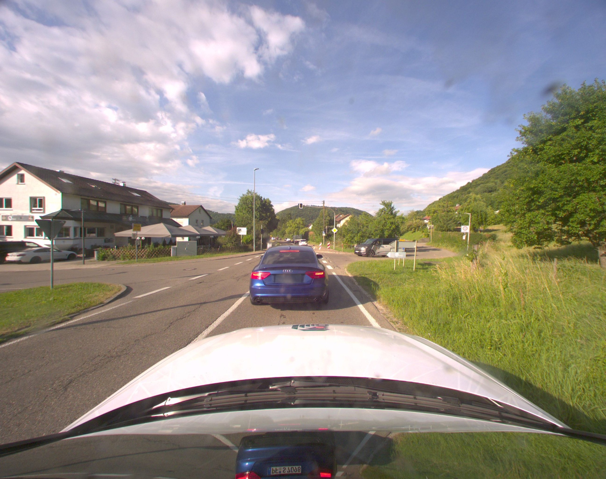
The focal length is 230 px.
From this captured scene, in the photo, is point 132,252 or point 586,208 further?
point 132,252

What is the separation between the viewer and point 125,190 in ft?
118

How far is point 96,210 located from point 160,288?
29.2 meters

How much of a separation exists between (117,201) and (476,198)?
2960 inches

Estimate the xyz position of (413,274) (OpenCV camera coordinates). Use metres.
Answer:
(4.87, 1.65, 10.37)

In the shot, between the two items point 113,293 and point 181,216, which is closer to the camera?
point 113,293

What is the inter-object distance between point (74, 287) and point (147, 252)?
622 inches

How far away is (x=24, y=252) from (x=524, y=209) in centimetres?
3602

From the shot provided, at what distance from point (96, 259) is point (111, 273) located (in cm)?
1205

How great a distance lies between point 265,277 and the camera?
15.5ft

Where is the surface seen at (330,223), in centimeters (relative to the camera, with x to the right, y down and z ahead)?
(568, -360, 5491)

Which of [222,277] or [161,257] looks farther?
[161,257]

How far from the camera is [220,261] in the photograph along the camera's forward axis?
61.3 feet

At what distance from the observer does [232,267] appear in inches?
528

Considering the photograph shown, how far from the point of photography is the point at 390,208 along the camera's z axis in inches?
1112

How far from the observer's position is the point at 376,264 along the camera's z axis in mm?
13293

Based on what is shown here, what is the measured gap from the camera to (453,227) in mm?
43718

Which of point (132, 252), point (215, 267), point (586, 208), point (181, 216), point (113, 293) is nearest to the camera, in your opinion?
point (113, 293)

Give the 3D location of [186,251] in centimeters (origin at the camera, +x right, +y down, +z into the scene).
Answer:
(-1236, 132, 2320)

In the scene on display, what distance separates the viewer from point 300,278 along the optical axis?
468cm

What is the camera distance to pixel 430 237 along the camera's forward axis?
45981 mm

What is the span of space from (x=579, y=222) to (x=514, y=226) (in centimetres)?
213

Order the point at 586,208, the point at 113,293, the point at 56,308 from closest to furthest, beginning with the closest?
the point at 56,308
the point at 113,293
the point at 586,208
